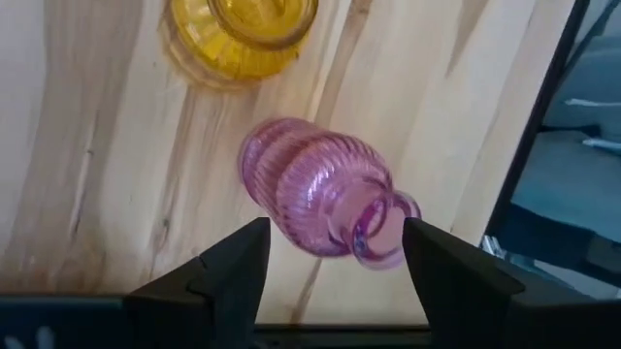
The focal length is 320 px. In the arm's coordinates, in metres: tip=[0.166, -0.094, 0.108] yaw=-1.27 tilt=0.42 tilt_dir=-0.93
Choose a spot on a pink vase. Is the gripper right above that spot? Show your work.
Pink vase: at (325, 198)
Going straight down, the gripper lands at: (317, 213)
Gap right in the image ≈ 0.005 m
Gap up in the image ≈ 0.006 m
Image right, in the arm's axes = (cos(yaw), sin(yaw)) = (cos(-1.27), sin(-1.27)) = (0.296, -0.955)
Image up, in the arm's axes = (-sin(yaw), cos(yaw)) = (0.955, 0.296)
Move = gap right × image right + gap up × image up = 0.005 × (0.296, -0.955) + 0.006 × (0.955, 0.296) = (0.007, -0.003) m
Target = tip + move = (0.166, -0.094) + (0.007, -0.003) = (0.173, -0.097) m
Distance to move = √(0.007² + (-0.003)²) = 0.008 m
Lined up (within 0.02 m)? 0.008 < 0.02, so yes
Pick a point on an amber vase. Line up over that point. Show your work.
Amber vase: at (241, 35)
Going straight down, the gripper lands at: (317, 213)
Gap right in the image ≈ -0.029 m
Gap up in the image ≈ 0.064 m
Image right, in the arm's axes = (cos(yaw), sin(yaw)) = (cos(-1.27), sin(-1.27)) = (0.296, -0.955)
Image up, in the arm's axes = (-sin(yaw), cos(yaw)) = (0.955, 0.296)
Move = gap right × image right + gap up × image up = -0.029 × (0.296, -0.955) + 0.064 × (0.955, 0.296) = (0.053, 0.047) m
Target = tip + move = (0.166, -0.094) + (0.053, 0.047) = (0.219, -0.047) m
Distance to move = √(0.053² + 0.047²) = 0.071 m
Lined up before moving (within 0.02 m)? 0.071 ≥ 0.02, so no
